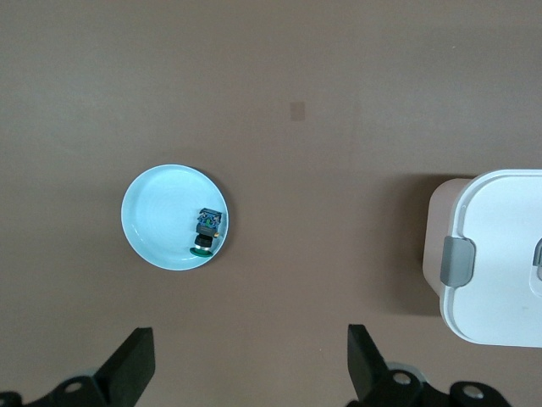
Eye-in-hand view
In this image, the depth of the blue plate near (157, 222) is roughly 57.7 centimeters.
The distance between the lens and the spot at (429, 259) is 52.4 centimeters.
The Euclidean distance from the blue plate near (157, 222) to the white lidded box near (500, 254) measures 52.1 centimeters.
From where the picture was taken, the white lidded box near (500, 254) is about 41.5 centimeters away.
